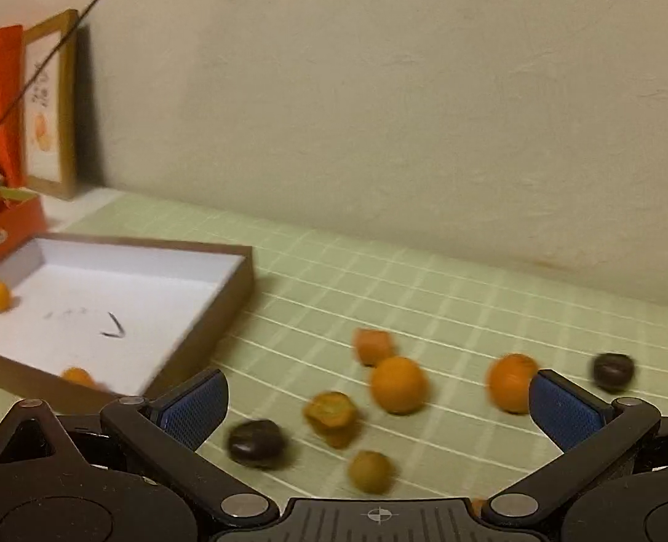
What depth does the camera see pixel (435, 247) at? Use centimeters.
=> About 52.9 cm
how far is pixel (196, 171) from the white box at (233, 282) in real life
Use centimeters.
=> About 33.2 cm
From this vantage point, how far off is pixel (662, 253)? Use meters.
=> About 0.390 m
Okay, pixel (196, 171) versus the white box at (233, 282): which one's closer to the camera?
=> The white box at (233, 282)
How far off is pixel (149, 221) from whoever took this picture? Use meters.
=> About 0.613 m
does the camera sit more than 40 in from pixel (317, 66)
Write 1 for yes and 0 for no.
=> 0
